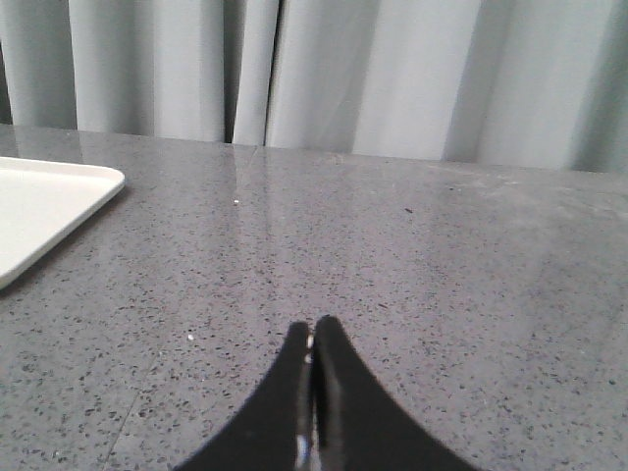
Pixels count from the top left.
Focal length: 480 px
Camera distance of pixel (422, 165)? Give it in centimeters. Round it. 61 cm
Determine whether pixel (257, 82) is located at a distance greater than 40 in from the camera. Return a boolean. false
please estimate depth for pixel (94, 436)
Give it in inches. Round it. 8 in
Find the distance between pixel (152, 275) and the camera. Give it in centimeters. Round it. 32 cm
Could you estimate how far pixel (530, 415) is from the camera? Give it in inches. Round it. 9 in
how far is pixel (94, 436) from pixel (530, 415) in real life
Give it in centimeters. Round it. 19 cm
